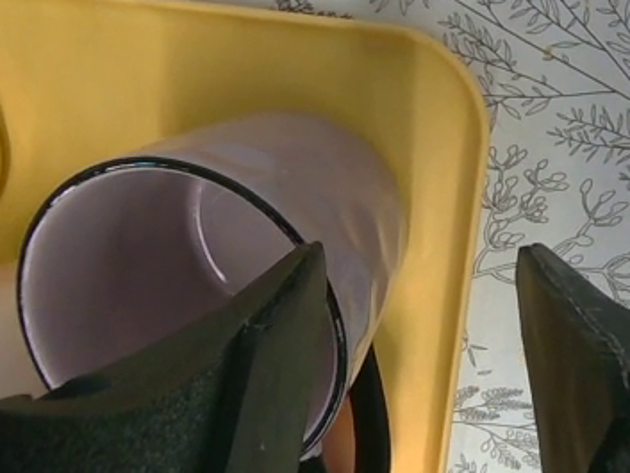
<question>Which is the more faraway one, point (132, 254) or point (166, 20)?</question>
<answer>Point (166, 20)</answer>
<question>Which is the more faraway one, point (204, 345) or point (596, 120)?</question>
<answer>Point (596, 120)</answer>
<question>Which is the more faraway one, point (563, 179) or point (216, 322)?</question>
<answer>Point (563, 179)</answer>
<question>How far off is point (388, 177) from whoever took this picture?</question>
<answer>About 23.3 centimeters</answer>
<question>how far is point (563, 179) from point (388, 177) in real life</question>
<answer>About 5.9 centimeters</answer>
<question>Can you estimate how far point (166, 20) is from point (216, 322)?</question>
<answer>About 17.0 centimeters</answer>
